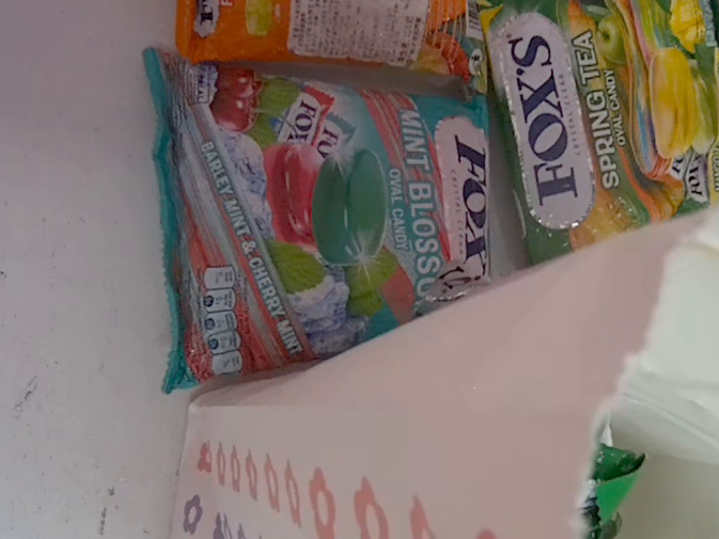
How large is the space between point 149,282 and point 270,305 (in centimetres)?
6.1

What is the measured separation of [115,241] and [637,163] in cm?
24.8

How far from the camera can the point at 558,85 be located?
1.159ft

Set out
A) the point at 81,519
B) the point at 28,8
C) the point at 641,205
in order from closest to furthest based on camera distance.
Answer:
the point at 81,519 < the point at 28,8 < the point at 641,205

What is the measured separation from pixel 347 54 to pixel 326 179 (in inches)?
2.24

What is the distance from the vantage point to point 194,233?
0.960 feet

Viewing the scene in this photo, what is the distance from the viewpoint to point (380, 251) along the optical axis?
29.3 centimetres

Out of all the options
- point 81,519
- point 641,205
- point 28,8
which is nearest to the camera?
point 81,519

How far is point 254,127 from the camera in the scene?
0.308 m

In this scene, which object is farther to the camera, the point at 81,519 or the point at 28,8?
the point at 28,8

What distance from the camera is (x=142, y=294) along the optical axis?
311mm

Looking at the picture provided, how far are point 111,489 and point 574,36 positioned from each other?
288mm

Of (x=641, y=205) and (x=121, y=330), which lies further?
(x=641, y=205)

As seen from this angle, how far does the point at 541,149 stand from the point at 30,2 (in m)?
0.223

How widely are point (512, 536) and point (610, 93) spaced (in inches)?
12.61

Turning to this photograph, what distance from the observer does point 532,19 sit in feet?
1.176

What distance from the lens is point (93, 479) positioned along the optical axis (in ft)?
0.971

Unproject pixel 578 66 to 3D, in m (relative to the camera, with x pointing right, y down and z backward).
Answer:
(0.110, -0.092, -0.356)

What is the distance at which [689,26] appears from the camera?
374 mm

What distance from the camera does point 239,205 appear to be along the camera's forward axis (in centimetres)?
29.4

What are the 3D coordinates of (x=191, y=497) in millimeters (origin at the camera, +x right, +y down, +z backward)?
(-61, 81, -269)

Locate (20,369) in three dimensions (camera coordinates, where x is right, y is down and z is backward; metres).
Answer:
(-0.129, 0.038, -0.294)
